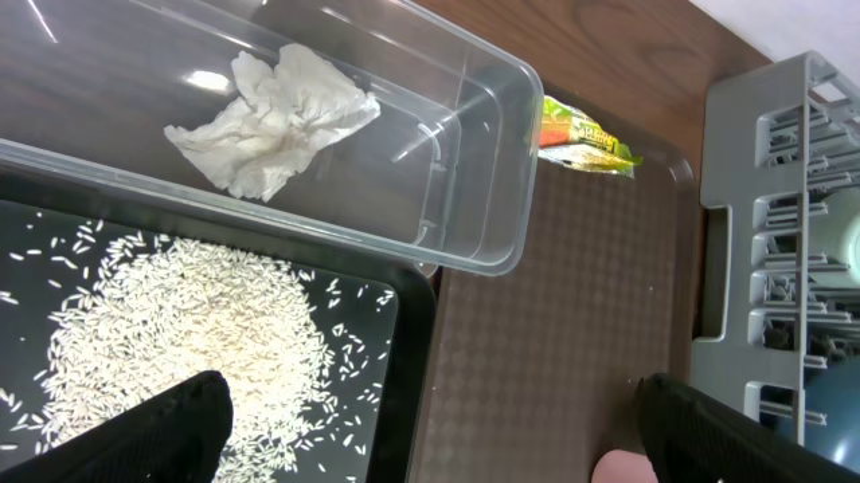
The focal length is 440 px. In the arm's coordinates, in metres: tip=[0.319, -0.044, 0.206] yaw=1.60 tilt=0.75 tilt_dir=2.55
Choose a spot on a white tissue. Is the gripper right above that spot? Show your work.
White tissue: pixel (300, 108)
Going straight down, the gripper lands at: (274, 331)
Offset right in the picture ≈ 0.003 m
Offset up in the picture ≈ 0.139 m
Picture right, in the arm's axes = (cos(yaw), sin(yaw)) = (cos(1.60), sin(1.60)) = (-0.029, 1.000)
Picture up, in the arm's axes = (-sin(yaw), cos(yaw)) = (-1.000, -0.029)
Move = offset right * picture right + offset up * picture up = 0.003 * (-0.029, 1.000) + 0.139 * (-1.000, -0.029) = (-0.139, -0.001) m
New position = tip + move = (0.319, -0.044) + (-0.139, -0.001) = (0.180, -0.045) m
Distance to move = sqrt((-0.139)^2 + (-0.001)^2) = 0.139 m
Lined up (within 0.02 m)? 0.139 >= 0.02, so no
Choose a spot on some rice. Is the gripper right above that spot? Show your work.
Rice: pixel (192, 309)
Going straight down, the gripper lands at: (274, 331)
Offset right in the picture ≈ -0.048 m
Offset up in the picture ≈ 0.014 m
Picture right, in the arm's axes = (cos(yaw), sin(yaw)) = (cos(1.60), sin(1.60)) = (-0.029, 1.000)
Picture up, in the arm's axes = (-sin(yaw), cos(yaw)) = (-1.000, -0.029)
Move = offset right * picture right + offset up * picture up = -0.048 * (-0.029, 1.000) + 0.014 * (-1.000, -0.029) = (-0.013, -0.048) m
New position = tip + move = (0.319, -0.044) + (-0.013, -0.048) = (0.306, -0.092) m
Distance to move = sqrt((-0.013)^2 + (-0.048)^2) = 0.050 m
Lined up (within 0.02 m)? 0.050 >= 0.02, so no
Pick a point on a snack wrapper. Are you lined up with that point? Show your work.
Snack wrapper: pixel (578, 145)
Going straight down, the gripper lands at: (274, 331)
Offset right in the picture ≈ 0.253 m
Offset up in the picture ≈ 0.162 m
Picture right, in the arm's axes = (cos(yaw), sin(yaw)) = (cos(1.60), sin(1.60)) = (-0.029, 1.000)
Picture up, in the arm's axes = (-sin(yaw), cos(yaw)) = (-1.000, -0.029)
Move = offset right * picture right + offset up * picture up = 0.253 * (-0.029, 1.000) + 0.162 * (-1.000, -0.029) = (-0.169, 0.248) m
New position = tip + move = (0.319, -0.044) + (-0.169, 0.248) = (0.150, 0.204) m
Distance to move = sqrt((-0.169)^2 + 0.248^2) = 0.300 m
Lined up (within 0.02 m)? 0.300 >= 0.02, so no
